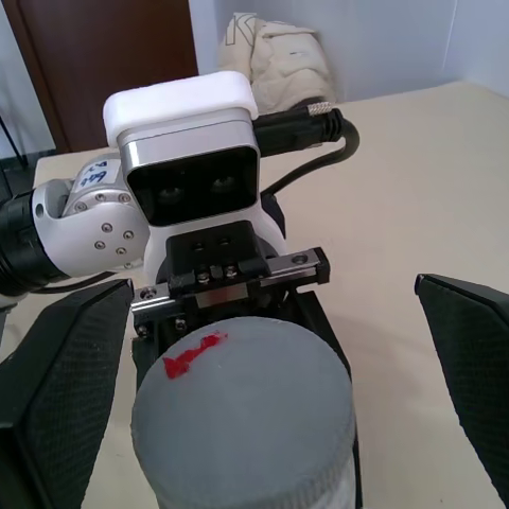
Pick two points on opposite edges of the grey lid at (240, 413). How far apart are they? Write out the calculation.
True size ≈ 4.4 cm
Edges: (133, 413), (353, 413)
Apparent size = 353 - 133 = 220 px
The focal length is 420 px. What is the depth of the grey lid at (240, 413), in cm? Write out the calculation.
Depth = focal length * true size / apparent size = 420 * 4.4 / 220 = 8.4 cm
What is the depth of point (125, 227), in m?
0.22
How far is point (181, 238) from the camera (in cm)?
15.9
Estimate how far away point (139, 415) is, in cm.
8.4
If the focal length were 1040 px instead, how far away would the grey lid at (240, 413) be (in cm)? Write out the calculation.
Depth = focal length * true size / apparent size = 1040 * 4.4 / 220 = 20.8 cm
